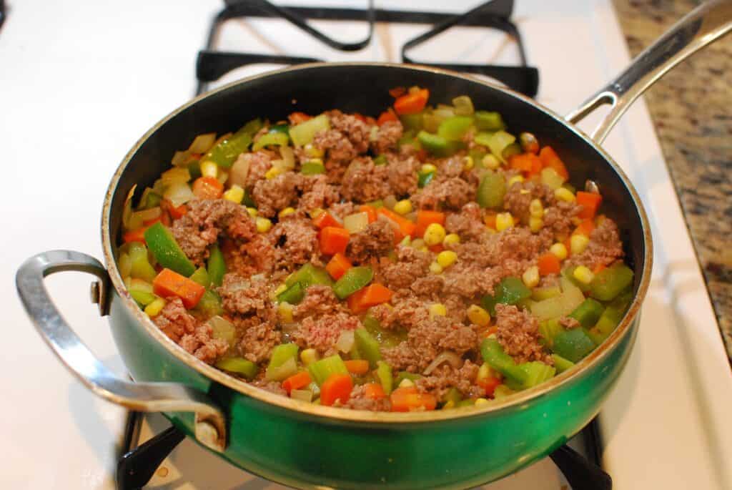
<question>How far does the pan handle at (87, 359) lie from the point of view of this shot? I need it in centimeters. Round it.</question>
<answer>44cm.</answer>
<question>How far is the spot at (204, 309) from where the picture was taken? I need it in centimeters. Round it.</question>
<answer>55cm.</answer>
<question>I want to know how far the diced carrot at (178, 287) is from the camera. I need it in centimeters. Round it.</question>
<answer>55cm.</answer>
<question>distance from camera to the food in pan? I need it in centimeters. Round it.</question>
<answer>59cm.</answer>
<question>I'd like the distance from the camera to the green bell pepper piece at (168, 250). I need it in centimeters. Round it.</question>
<answer>56cm.</answer>
